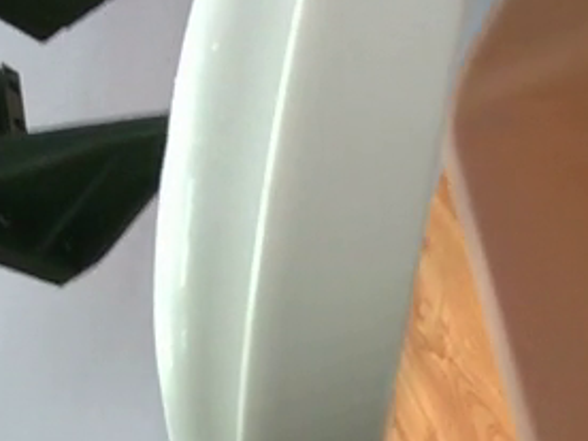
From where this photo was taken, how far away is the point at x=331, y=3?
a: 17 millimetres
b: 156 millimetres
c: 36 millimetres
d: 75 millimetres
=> d: 75 millimetres
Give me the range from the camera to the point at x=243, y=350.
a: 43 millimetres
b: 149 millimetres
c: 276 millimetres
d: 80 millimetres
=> d: 80 millimetres
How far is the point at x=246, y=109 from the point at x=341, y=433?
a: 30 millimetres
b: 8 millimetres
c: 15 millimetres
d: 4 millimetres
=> a: 30 millimetres
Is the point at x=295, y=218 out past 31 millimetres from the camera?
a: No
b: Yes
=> b: Yes
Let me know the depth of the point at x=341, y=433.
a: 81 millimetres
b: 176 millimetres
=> a: 81 millimetres
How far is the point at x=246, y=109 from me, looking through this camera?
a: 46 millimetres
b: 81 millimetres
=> b: 81 millimetres
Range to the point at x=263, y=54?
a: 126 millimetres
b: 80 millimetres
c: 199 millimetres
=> b: 80 millimetres
